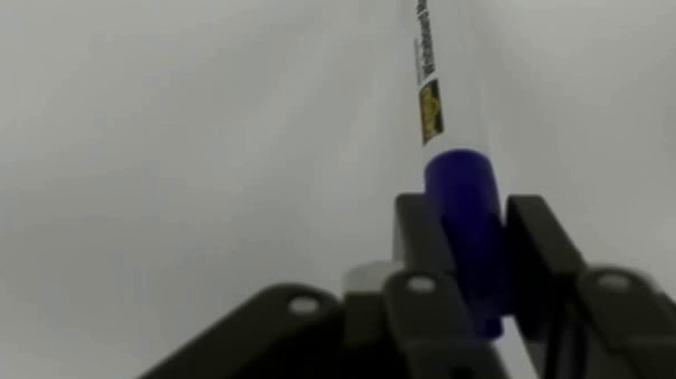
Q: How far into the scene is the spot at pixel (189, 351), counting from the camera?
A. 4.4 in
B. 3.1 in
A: A
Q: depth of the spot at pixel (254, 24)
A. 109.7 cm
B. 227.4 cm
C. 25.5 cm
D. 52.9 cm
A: C
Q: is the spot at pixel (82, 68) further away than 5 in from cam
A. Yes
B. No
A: A
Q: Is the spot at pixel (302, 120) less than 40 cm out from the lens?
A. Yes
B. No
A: A
